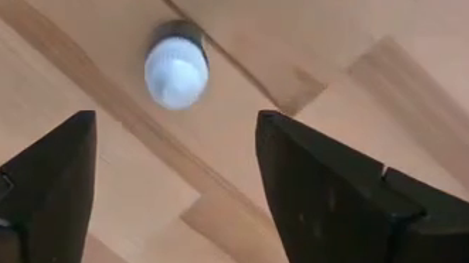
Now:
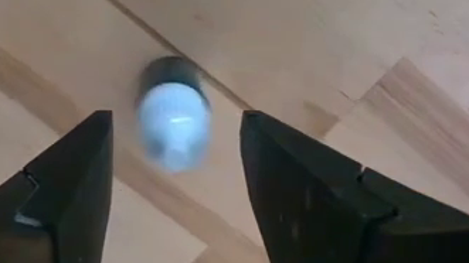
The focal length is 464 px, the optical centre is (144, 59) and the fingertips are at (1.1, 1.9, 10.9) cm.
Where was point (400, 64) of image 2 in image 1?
[384, 41]
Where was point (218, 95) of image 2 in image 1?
[218, 57]
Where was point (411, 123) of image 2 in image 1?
[392, 96]
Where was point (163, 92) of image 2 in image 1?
[169, 45]
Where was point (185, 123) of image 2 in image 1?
[185, 68]
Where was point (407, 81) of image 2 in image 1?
[390, 57]
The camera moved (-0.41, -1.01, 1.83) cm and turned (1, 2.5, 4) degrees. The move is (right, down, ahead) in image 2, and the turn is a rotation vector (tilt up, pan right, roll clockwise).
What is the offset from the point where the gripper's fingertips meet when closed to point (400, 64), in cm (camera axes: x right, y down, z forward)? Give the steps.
Match in image 1: (384, 41)
Lens distortion: small
Without the rotation = (384, 41) rotated by (-1, -2.5, -4) degrees = (357, 34)
Disparity in x = 357 − 400 = -43 px
Pixels from centre = 357 − 144 = 213 px
Depth = (focal length × move right − pixels from centre × move ahead) ÷ disparity = (464 × (-0.41) − 213 × 1.83) ÷ (-43) = (-190.24 − 389.79) ÷ (-43) = -580.03 ÷ (-43) = 13.5 cm
Right of the camera = (x − centre x) × depth ÷ focal length = (400 − 144) × 13.5 ÷ 464 = 7.4 cm
Down from the camera = (y − centre y) × depth ÷ focal length = (64 − 59) × 13.5 ÷ 464 = 0.1 cm
From the fingertips = (right, down, depth) − fingertips = (7.4, 0.1, 13.5) − (1.1, 1.9, 10.9) = (6.3, -1.8, 2.6) cm
Between the fingers? no
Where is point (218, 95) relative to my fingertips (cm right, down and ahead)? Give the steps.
Match in image 1: (218, 57)
Lens distortion: small
Without the rotation = (218, 57) rotated by (-1, -2.5, -4) degrees = (197, 61)
Disparity in y = 61 − 95 = -34 px
Pixels from centre = 61 − 59 = 2 px
Depth = (focal length × move down − pixels from centre × move ahead) ÷ disparity = (464 × (-1.01) − 2 × 1.83) ÷ (-34) = (-468.64 − 3.66) ÷ (-34) = -472.3 ÷ (-34) = 13.9 cm
Right of the camera = (x − centre x) × depth ÷ focal length = (218 − 144) × 13.9 ÷ 464 = 2.2 cm
Down from the camera = (y − centre y) × depth ÷ focal length = (95 − 59) × 13.9 ÷ 464 = 1.1 cm
From the fingertips = (right, down, depth) − fingertips = (2.2, 1.1, 13.9) − (1.1, 1.9, 10.9) = (1.1, -0.8, 3.0) cm
Between the fingers? no
